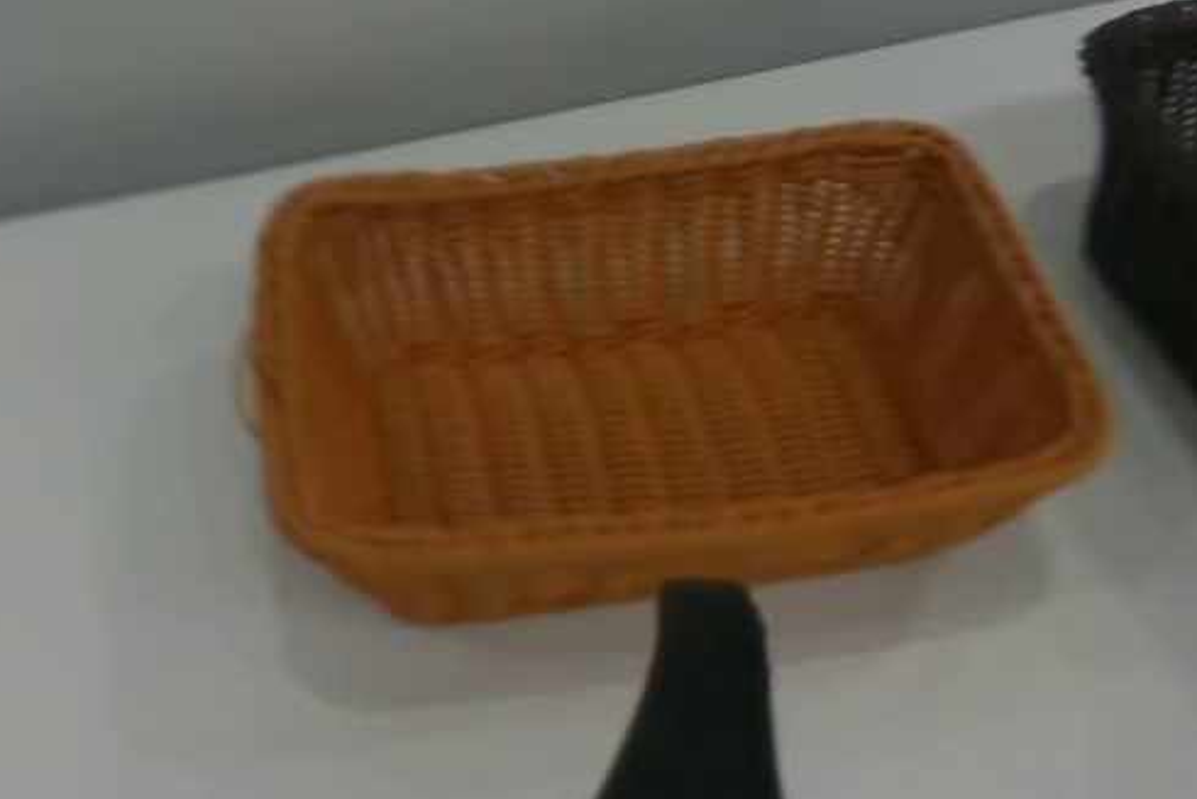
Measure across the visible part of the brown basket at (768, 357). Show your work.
Actual span ≈ 29.8 cm
Edge pixels: (259, 414), (1065, 329)
Span in pixels = √((1065 − 259)² + (414 − 329)²) = 810 px
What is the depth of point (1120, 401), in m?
0.624
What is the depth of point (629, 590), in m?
0.553
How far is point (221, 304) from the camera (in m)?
0.673
